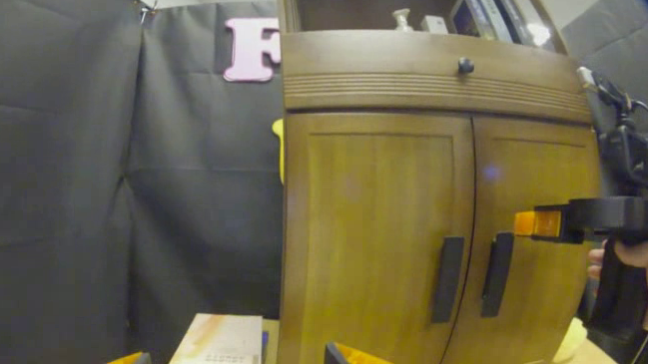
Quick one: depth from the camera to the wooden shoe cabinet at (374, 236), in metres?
0.45
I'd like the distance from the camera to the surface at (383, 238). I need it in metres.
0.45
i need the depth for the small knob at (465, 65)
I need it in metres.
0.43
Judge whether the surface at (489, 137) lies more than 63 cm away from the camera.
no
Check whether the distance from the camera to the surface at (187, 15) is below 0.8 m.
no
